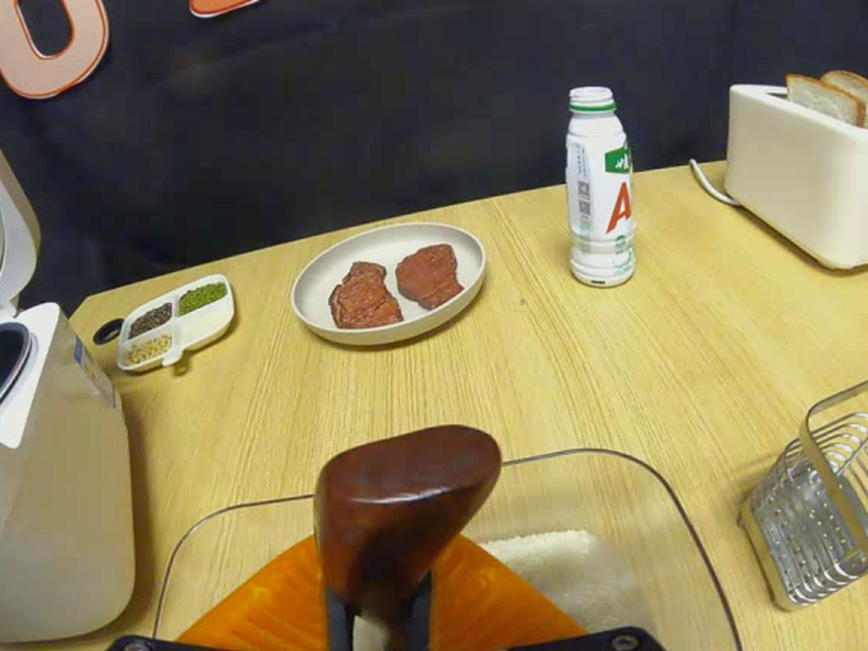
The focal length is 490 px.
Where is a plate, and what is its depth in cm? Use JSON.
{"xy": [379, 245], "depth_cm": 58.3}
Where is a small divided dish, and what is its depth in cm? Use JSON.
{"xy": [163, 329], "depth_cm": 57.4}
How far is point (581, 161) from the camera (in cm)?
35.7
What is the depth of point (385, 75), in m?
0.604
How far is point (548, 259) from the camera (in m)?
0.491
